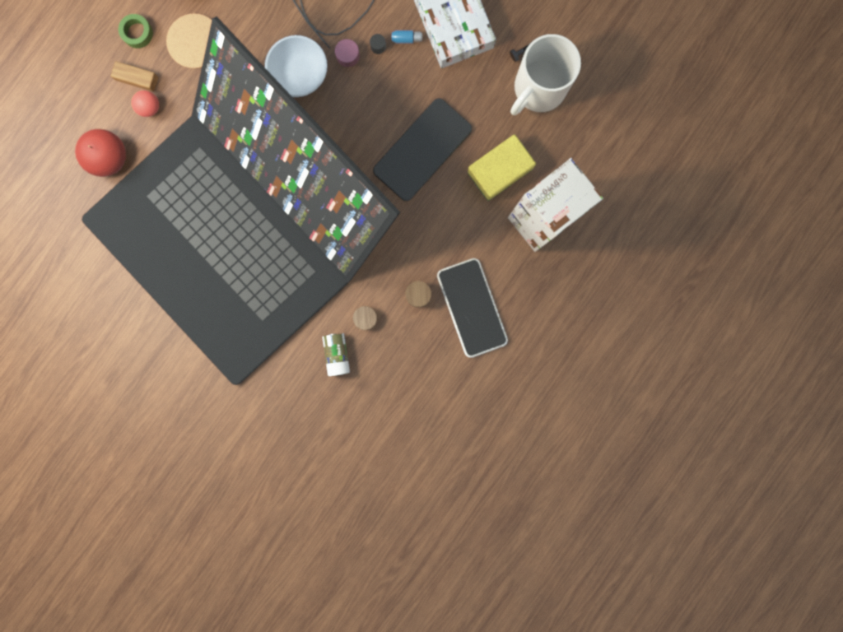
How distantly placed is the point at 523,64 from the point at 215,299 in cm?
57.9

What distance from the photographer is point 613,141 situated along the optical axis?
49.20 inches

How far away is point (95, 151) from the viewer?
1183mm

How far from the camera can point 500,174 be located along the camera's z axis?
120.8 cm

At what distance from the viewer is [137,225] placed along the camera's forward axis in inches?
48.61

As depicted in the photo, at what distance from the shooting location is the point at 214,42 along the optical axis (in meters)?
1.08

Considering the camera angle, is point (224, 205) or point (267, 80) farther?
point (224, 205)

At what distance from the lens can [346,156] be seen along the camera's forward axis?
1.05m

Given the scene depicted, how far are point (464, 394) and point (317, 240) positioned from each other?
327mm

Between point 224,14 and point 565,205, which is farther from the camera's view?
point 224,14

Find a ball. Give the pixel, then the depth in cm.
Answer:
(145,103), 121.3 cm

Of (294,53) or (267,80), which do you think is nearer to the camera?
(267,80)

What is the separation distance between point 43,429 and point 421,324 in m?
0.61

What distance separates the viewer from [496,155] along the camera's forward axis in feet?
3.97

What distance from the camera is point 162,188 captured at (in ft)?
4.05

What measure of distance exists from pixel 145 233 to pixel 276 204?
0.679 feet

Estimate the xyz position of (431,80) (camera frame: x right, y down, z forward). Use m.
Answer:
(0.016, -0.369, 1.253)

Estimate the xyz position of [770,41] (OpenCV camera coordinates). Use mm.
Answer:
(546, -430, 1254)

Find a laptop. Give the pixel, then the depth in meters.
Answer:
(242, 214), 1.234 meters
